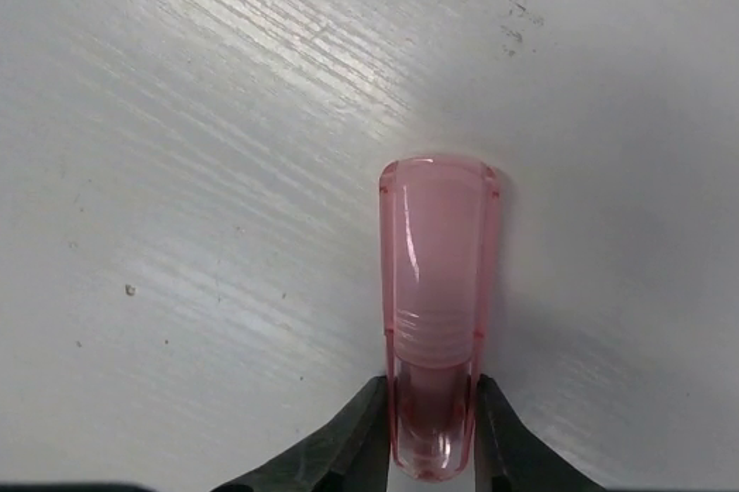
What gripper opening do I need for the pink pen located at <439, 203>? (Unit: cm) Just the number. 2.5
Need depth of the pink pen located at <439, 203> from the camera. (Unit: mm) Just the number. 123
